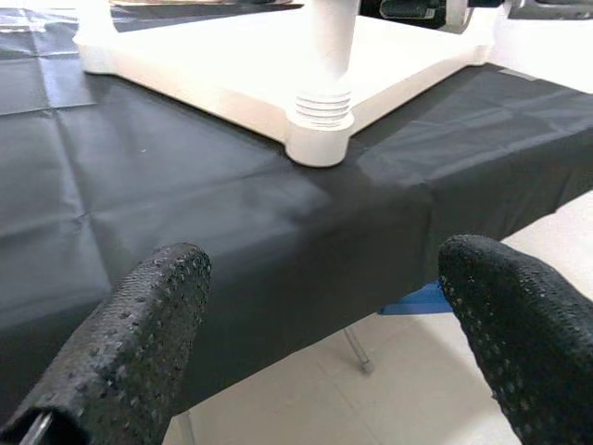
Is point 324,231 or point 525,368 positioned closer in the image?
point 525,368

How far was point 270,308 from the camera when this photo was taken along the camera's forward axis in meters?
0.250

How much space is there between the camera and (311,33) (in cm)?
26.0

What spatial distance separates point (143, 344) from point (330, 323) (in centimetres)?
24.0

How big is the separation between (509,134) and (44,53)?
0.595 m

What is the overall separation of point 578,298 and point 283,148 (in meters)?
0.279

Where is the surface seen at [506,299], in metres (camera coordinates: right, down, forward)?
(0.042, 0.016, 0.076)

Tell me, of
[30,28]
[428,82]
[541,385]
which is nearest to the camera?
[541,385]

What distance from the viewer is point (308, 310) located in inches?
10.69

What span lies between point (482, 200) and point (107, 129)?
1.119ft

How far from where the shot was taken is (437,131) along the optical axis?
0.376m

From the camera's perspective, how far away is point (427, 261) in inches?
12.74

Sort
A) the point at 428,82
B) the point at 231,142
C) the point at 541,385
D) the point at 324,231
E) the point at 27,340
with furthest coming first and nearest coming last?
the point at 428,82 > the point at 231,142 > the point at 324,231 > the point at 27,340 > the point at 541,385

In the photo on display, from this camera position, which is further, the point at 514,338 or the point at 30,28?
the point at 30,28

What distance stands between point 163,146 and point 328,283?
0.181 m

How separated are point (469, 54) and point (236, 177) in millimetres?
455

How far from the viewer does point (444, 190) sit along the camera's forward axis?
302mm

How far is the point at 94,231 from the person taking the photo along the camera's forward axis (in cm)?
22.9

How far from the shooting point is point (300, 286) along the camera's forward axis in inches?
10.19

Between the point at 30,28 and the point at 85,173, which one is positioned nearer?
the point at 85,173

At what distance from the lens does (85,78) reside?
445 mm

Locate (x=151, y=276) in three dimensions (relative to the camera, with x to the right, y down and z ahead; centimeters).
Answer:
(-2.9, 1.1, 7.5)

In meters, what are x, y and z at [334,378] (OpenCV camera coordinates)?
(0.086, 0.379, 0.917)
